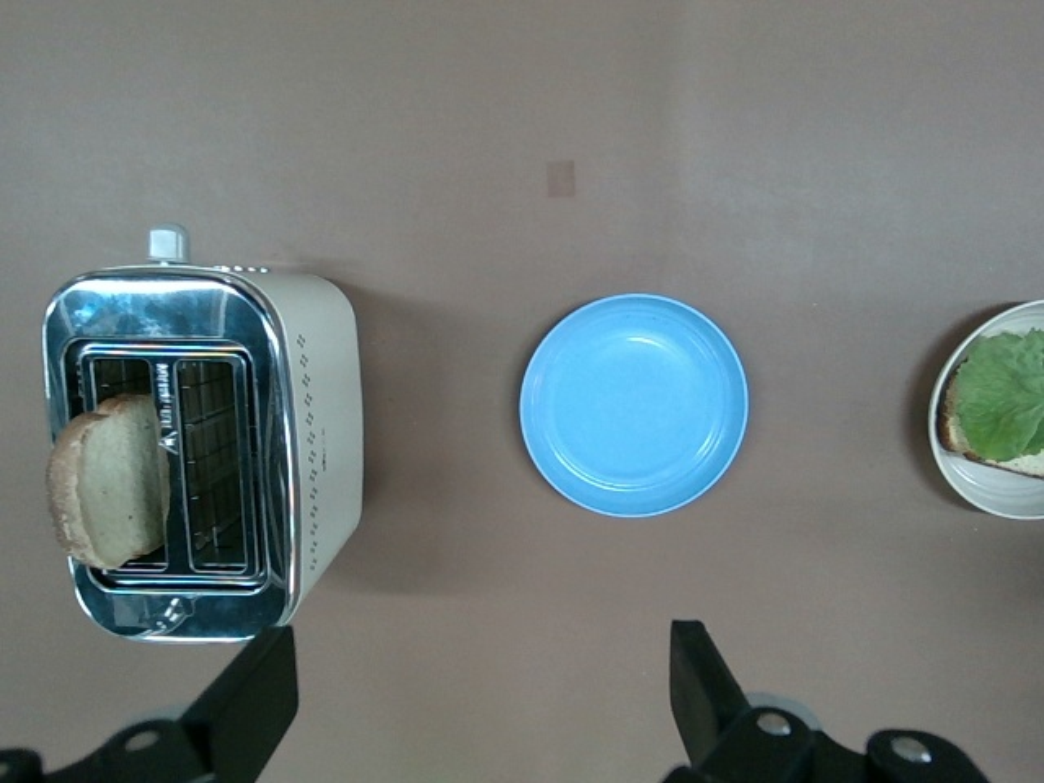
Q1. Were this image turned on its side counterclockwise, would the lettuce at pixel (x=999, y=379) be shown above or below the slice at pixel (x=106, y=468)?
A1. above

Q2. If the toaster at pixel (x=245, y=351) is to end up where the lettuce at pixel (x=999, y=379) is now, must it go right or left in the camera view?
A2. right

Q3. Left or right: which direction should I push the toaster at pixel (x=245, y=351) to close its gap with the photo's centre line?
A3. right

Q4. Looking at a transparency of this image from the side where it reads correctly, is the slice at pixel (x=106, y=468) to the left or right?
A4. left

